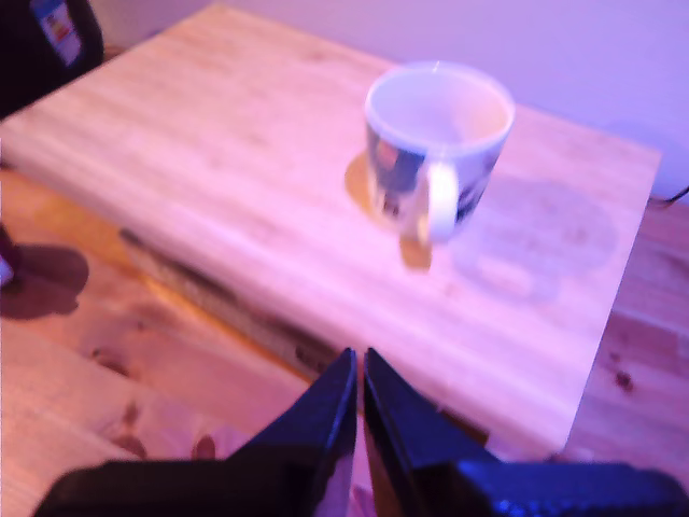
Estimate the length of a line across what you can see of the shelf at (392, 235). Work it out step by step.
True size ≈ 47.6 cm
Opposite edges: (23, 111), (609, 309)
Apparent size = √((609 - 23)² + (309 - 111)²) = 619 px
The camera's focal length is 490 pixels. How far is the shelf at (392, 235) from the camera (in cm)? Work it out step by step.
Distance = focal length × true size / apparent size = 490 × 47.6 / 619 = 37.7 cm
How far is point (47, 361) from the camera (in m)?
0.418
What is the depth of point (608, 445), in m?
0.382
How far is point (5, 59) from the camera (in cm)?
51.2
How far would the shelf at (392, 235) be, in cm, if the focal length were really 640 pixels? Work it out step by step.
Distance = focal length × true size / apparent size = 640 × 47.6 / 619 = 49.2 cm
